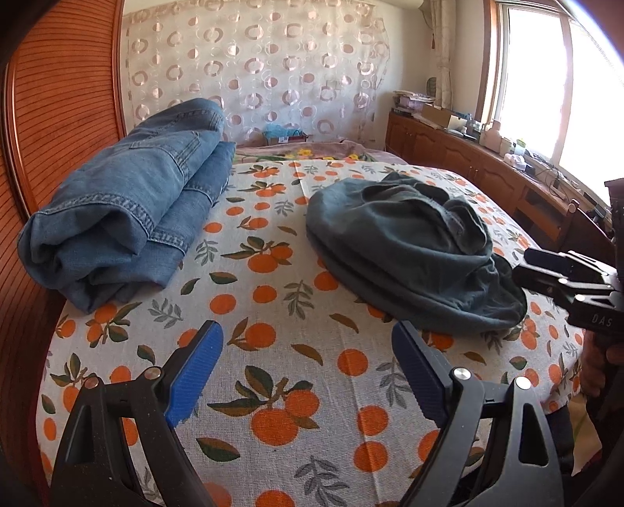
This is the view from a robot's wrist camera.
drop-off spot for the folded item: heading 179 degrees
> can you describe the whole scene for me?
a fabric printed with oranges and leaves is spread out in a bright room, with folded blue denim and a bunched-up dark garment on top. black gripper jaws reach in from the bottom, and another gripper is visible at the right edge. behind are a patterned curtain, a wooden cabinet with clutter on it and a sunny window.
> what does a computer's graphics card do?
it processes and renders the images that get shown on the screen.
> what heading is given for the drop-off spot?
the heading given is 179 degrees.
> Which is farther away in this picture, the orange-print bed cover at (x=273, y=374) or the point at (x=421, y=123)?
the point at (x=421, y=123)
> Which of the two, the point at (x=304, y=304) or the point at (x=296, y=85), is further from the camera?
the point at (x=296, y=85)
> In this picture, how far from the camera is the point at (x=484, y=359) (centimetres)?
12.9 cm
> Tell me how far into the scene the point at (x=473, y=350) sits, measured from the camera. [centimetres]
13.5 cm
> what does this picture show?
it shows gripper jaws over a fruit-print cover in a bedroom, with folded denim and a crumpled dark grey-green garment lying on it.
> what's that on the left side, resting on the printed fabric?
folded blue denim, probably jeans
